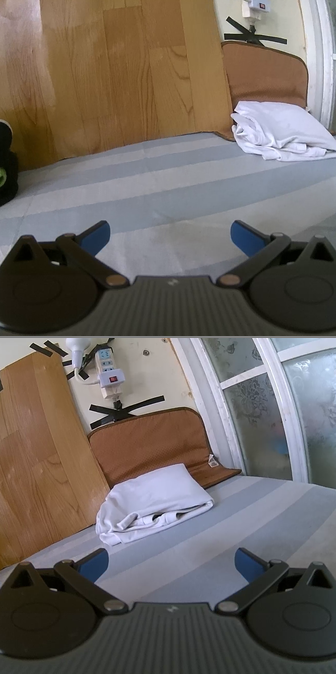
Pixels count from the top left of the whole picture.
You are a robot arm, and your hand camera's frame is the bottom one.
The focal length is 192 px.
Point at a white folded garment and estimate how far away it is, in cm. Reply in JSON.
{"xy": [156, 501], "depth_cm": 31.6}
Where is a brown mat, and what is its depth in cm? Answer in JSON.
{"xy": [149, 444], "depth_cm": 45.7}
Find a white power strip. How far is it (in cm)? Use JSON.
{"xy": [109, 371], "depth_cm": 35.3}
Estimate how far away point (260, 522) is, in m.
0.26
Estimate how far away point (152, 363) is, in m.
0.42
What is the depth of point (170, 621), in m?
0.05
